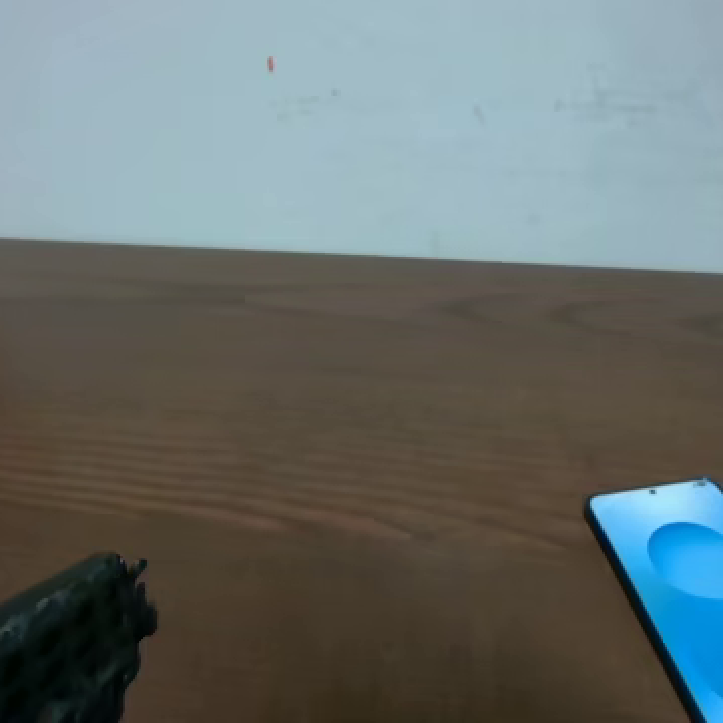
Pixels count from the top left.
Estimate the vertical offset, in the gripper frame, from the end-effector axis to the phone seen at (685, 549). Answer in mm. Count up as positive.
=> -143
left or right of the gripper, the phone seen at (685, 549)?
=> right
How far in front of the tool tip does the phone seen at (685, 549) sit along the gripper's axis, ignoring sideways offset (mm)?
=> 167
